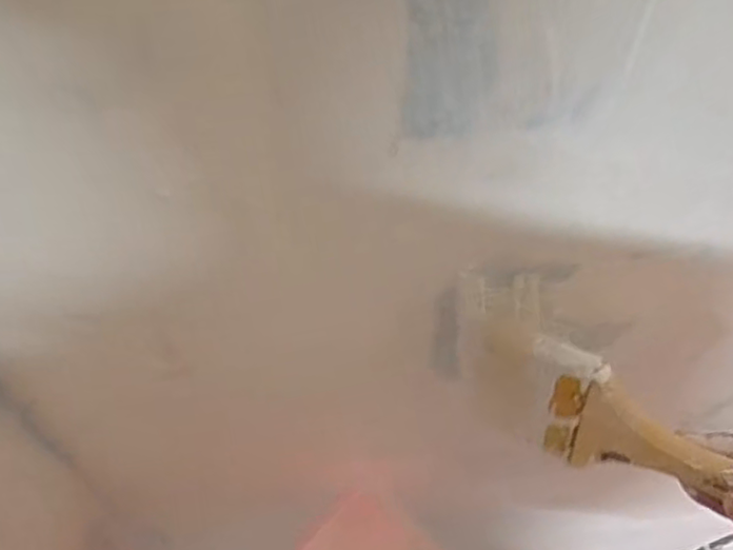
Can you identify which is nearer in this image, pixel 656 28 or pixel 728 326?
pixel 656 28

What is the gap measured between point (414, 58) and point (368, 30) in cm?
2.0

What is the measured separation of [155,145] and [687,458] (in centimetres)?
26.4

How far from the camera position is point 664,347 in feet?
1.340

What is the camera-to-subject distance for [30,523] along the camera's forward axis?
42.3 centimetres

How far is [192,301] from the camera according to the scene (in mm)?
345

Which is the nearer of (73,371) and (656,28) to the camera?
(656,28)

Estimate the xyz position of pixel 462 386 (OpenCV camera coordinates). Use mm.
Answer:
(61, 71, 434)

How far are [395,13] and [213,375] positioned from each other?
25.6 centimetres

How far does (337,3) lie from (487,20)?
4.9 cm

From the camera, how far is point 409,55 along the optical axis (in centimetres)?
24.1

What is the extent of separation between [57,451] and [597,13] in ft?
1.391

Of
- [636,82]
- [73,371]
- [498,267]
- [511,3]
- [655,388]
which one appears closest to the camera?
[511,3]

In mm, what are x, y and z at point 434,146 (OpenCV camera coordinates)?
(26, -48, 275)

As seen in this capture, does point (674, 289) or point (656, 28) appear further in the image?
point (674, 289)

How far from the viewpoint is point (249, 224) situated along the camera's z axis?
298mm

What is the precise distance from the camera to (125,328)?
361 millimetres

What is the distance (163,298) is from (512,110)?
0.186 metres

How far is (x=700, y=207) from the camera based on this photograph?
316 mm

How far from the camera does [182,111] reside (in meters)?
0.249

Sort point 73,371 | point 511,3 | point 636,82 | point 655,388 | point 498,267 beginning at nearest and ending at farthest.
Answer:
point 511,3 → point 636,82 → point 498,267 → point 73,371 → point 655,388

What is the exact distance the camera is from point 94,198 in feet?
0.951

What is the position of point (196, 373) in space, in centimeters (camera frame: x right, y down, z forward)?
(-10.2, 5.9, 40.9)
